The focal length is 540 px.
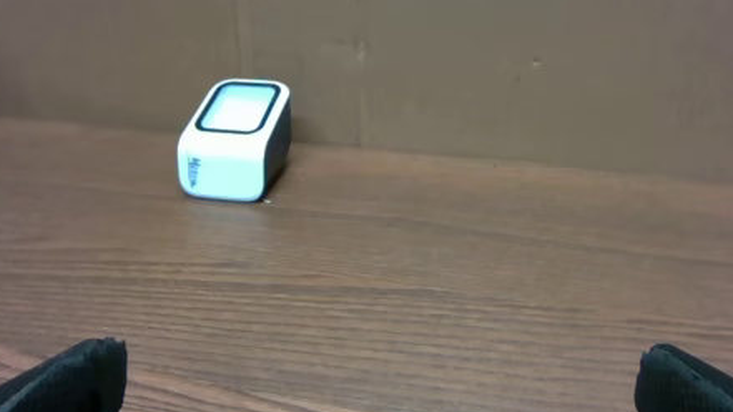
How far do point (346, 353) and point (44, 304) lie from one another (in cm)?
22.7

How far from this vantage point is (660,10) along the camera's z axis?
0.508 metres

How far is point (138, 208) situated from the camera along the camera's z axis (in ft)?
1.731

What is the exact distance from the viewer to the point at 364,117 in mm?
640

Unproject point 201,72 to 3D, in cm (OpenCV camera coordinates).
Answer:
(-20.3, -16.6, 66.4)

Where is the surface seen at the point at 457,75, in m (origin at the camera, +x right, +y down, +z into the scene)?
(0.102, -0.145, 0.588)

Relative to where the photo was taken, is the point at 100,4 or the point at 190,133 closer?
the point at 190,133

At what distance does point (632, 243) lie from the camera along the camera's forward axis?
1.534 ft

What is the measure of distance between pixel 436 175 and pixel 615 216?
7.32 inches

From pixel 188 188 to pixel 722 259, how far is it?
19.16 inches

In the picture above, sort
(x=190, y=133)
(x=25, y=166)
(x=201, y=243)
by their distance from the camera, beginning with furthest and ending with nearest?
(x=25, y=166) → (x=190, y=133) → (x=201, y=243)

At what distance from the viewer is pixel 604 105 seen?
566mm

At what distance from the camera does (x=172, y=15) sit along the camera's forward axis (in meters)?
0.637

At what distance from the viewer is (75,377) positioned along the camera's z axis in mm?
85

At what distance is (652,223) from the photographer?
496 millimetres

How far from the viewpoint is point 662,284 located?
1.361 ft

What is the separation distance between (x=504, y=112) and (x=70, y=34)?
553 mm

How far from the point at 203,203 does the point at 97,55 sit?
12.22 inches

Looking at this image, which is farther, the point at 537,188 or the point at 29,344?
the point at 537,188

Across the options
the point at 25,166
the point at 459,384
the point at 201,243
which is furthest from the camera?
the point at 25,166

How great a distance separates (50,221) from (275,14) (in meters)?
0.315

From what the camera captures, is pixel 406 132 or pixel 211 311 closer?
pixel 211 311

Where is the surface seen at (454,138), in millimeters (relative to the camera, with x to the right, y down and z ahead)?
(104, -79, 625)
